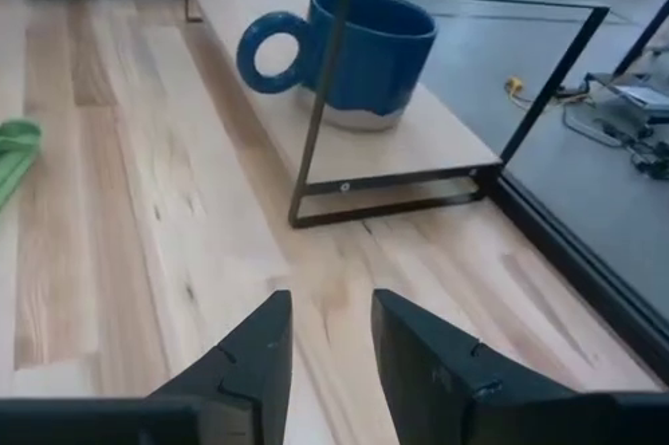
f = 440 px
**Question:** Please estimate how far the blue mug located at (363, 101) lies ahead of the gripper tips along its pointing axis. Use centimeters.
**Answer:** 27.4 centimeters

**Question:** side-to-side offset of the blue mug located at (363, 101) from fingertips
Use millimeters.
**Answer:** right by 50 millimeters

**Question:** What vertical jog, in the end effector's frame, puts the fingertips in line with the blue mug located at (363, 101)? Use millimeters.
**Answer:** up by 29 millimeters

